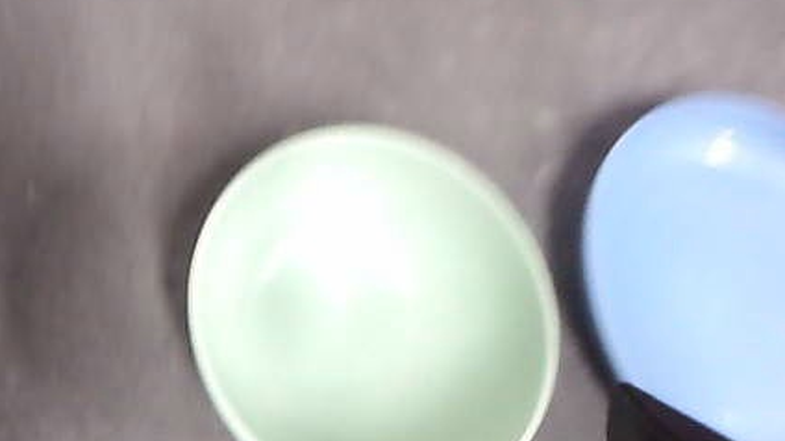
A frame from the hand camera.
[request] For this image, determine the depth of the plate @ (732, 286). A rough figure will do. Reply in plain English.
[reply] In this image, the depth of the plate @ (732, 286) is roughly 408 mm.
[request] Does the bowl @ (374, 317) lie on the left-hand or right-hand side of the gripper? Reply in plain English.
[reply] Measured against the claw, the bowl @ (374, 317) lies right.
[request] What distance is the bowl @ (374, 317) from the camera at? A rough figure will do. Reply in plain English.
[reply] The bowl @ (374, 317) sits 348 mm from the camera.
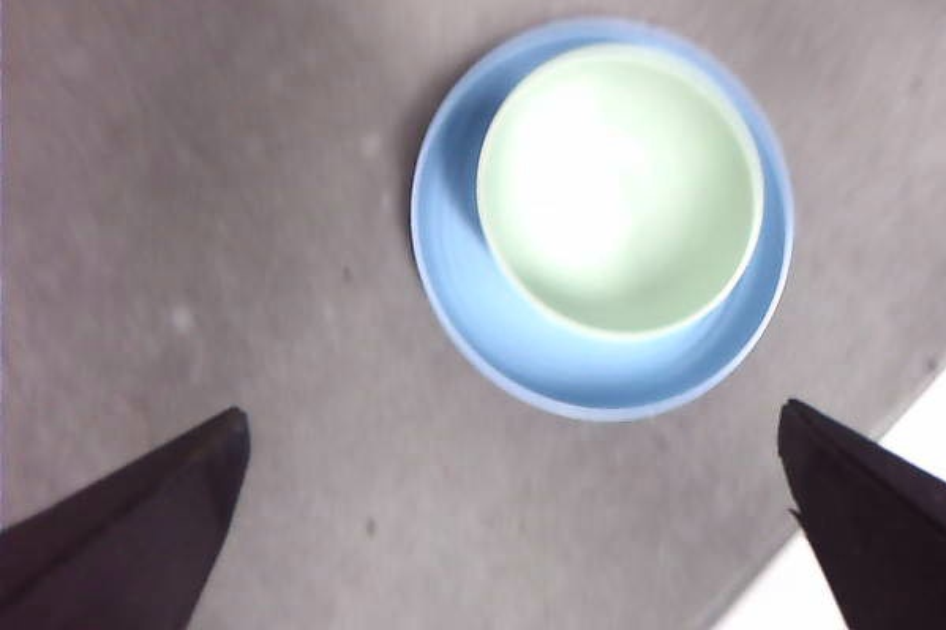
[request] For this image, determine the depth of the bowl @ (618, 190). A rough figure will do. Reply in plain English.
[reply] In this image, the depth of the bowl @ (618, 190) is roughly 392 mm.
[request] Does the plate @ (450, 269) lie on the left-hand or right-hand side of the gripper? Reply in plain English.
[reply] Measured against the claw, the plate @ (450, 269) lies left.
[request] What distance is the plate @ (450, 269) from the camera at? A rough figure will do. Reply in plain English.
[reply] The plate @ (450, 269) sits 368 mm from the camera.
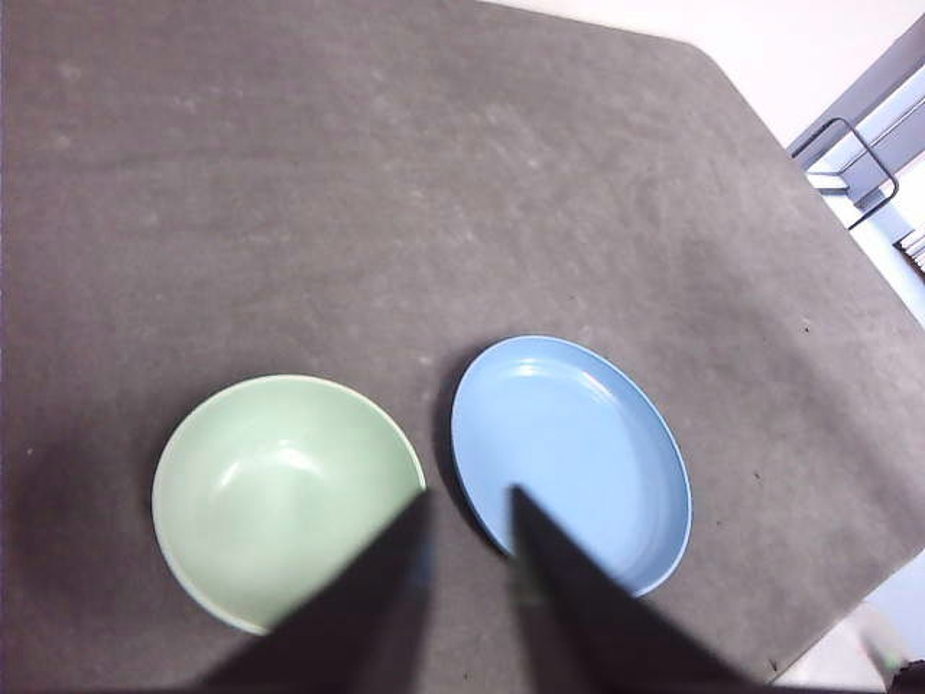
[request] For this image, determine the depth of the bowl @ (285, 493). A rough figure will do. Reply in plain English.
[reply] In this image, the depth of the bowl is roughly 382 mm.
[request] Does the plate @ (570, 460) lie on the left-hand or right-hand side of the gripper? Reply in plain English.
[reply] Measured against the claw, the plate lies right.
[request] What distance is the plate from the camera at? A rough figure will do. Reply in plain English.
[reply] The plate sits 493 mm from the camera.
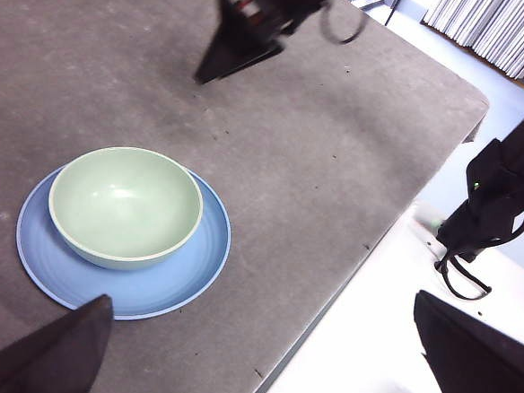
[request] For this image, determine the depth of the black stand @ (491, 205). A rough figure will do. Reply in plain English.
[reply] In this image, the depth of the black stand @ (491, 205) is roughly 481 mm.
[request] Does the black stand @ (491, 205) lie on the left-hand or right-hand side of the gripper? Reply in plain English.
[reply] Measured against the claw, the black stand @ (491, 205) lies right.
